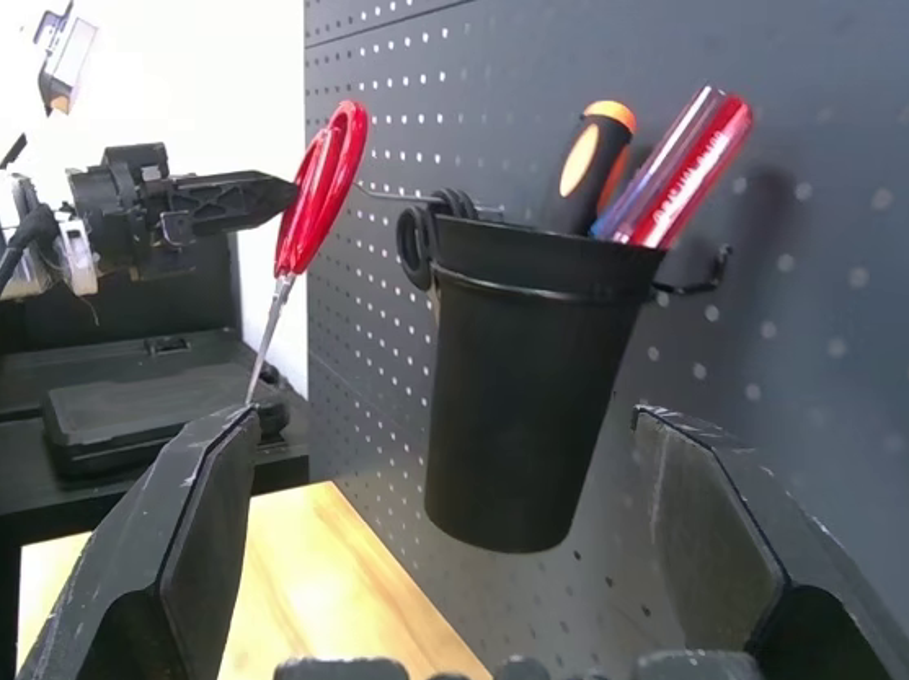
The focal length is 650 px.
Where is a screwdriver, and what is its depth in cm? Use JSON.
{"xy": [594, 162], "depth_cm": 25.2}
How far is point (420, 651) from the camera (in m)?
0.456
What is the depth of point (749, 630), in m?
0.082
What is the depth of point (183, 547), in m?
0.086
